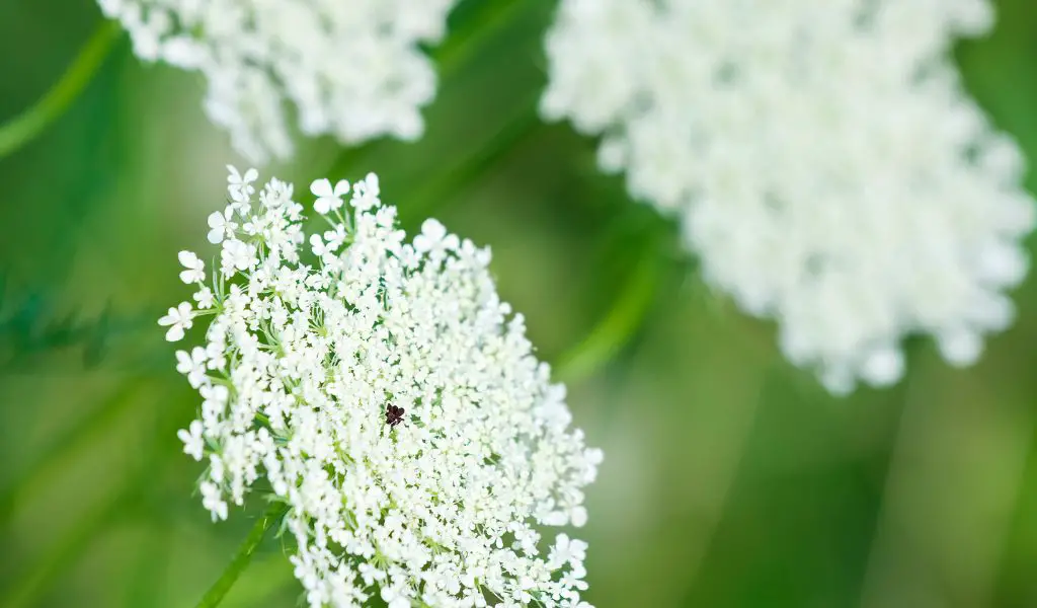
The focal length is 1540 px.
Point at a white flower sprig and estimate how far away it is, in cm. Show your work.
Pixel: (383, 407)
Endpoints: (221, 215), (548, 604)
Span in pixels = sqrt((548 - 221)^2 + (604 - 215)^2) = 508 px
Actual span ≈ 7.0 cm
Distance from the camera = focal length * actual span / span in pixels = 1540 * 7.0 / 508 = 21.2 cm
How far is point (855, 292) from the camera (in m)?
0.30
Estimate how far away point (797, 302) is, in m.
0.30
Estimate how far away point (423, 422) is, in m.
0.22
